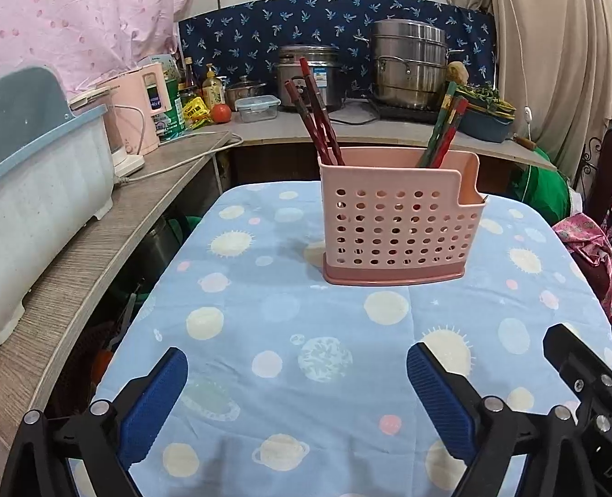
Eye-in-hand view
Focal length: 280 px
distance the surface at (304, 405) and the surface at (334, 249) approx. 165 millimeters
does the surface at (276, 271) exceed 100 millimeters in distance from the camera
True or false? true
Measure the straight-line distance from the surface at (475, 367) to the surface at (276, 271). approx. 261 millimeters
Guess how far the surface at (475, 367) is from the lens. approx. 226 millimeters
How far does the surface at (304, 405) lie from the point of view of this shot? approx. 219 millimeters
